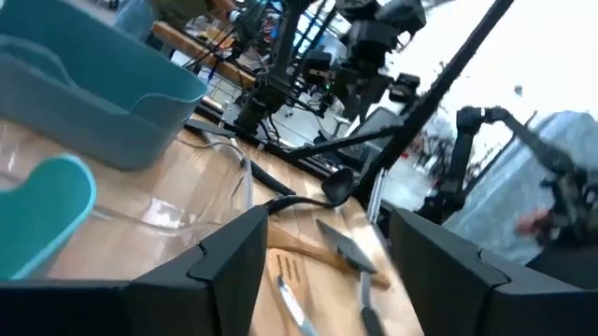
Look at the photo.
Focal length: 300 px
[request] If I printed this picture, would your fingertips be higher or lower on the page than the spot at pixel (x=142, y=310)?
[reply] higher
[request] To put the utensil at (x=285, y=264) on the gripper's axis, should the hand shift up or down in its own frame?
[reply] down
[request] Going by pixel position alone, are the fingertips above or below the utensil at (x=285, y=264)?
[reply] above
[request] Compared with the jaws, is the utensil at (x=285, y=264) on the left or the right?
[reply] left
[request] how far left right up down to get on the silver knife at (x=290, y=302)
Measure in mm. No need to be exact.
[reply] left by 22 millimetres, down by 189 millimetres
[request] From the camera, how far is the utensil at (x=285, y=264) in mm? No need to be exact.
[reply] around 382 millimetres
